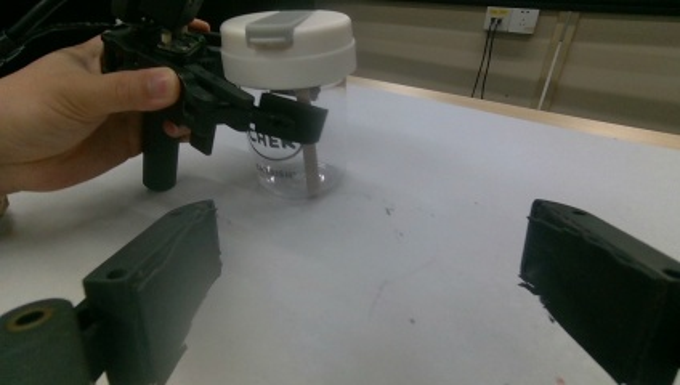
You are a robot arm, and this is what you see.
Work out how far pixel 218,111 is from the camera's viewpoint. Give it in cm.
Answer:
18.0
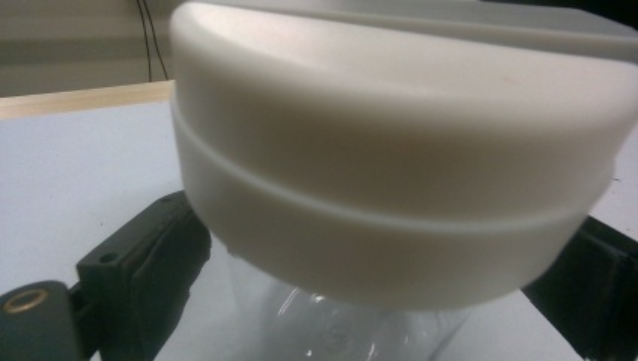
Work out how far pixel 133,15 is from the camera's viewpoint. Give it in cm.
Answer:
111.6
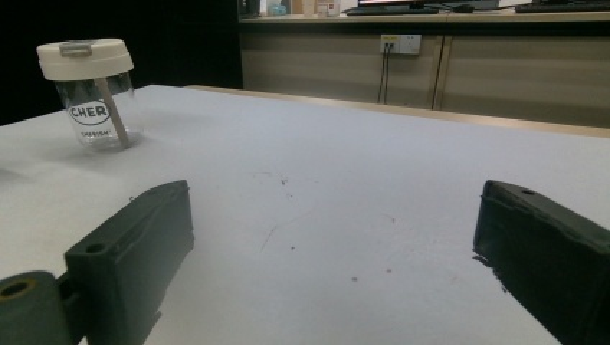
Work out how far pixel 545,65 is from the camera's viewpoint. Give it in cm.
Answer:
122.6
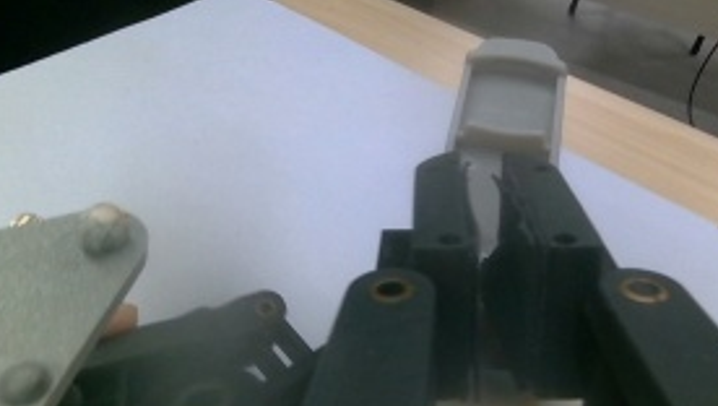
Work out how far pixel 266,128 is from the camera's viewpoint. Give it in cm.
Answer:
33.2
